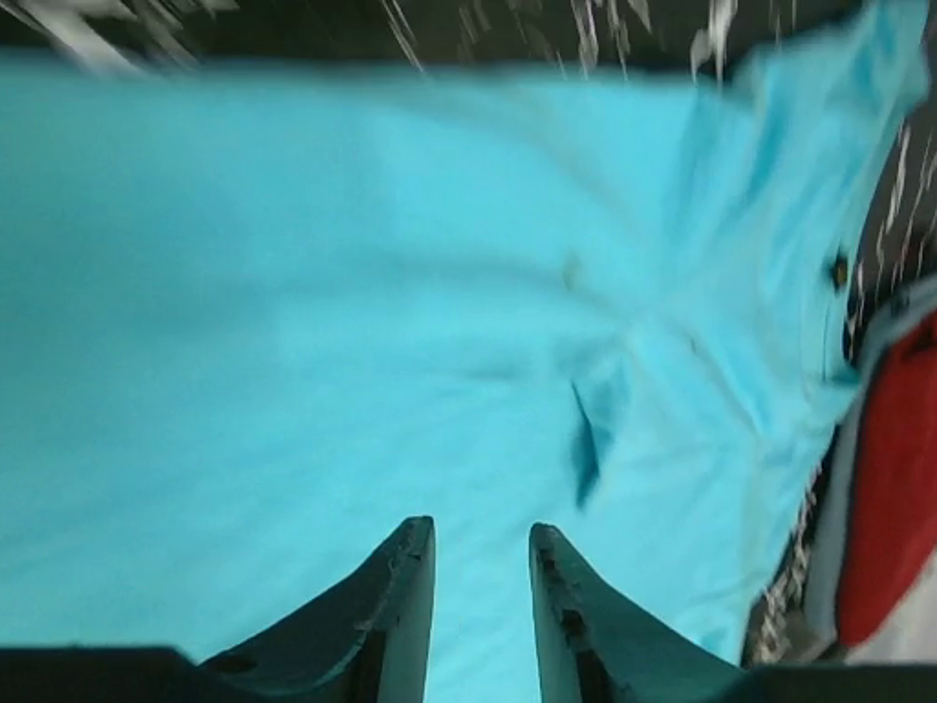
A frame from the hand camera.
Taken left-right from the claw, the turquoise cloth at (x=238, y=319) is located 64 mm left.
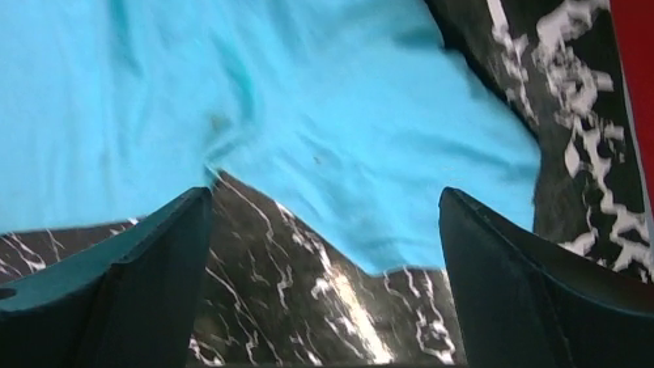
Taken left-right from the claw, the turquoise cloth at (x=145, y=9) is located 99 mm left.
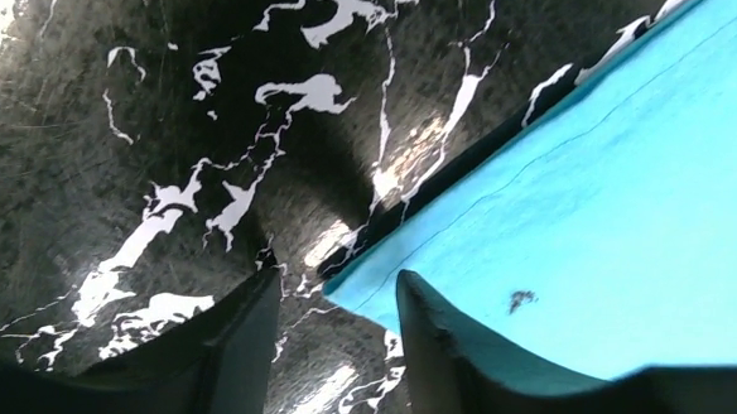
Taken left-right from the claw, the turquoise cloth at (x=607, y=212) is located 93 mm right.
